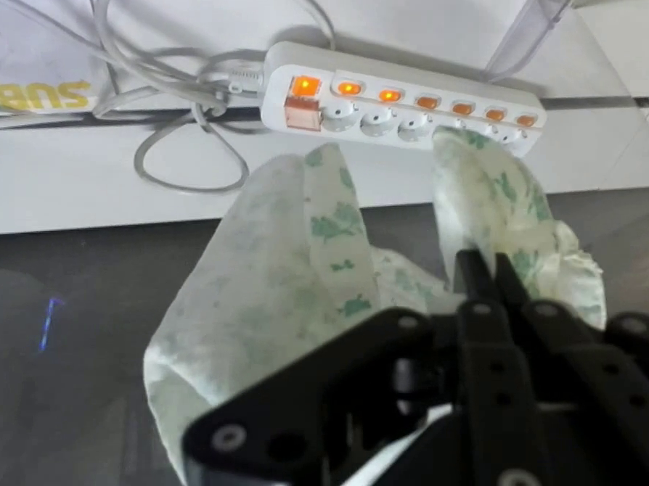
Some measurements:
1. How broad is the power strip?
83 millimeters
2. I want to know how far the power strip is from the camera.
503 millimeters
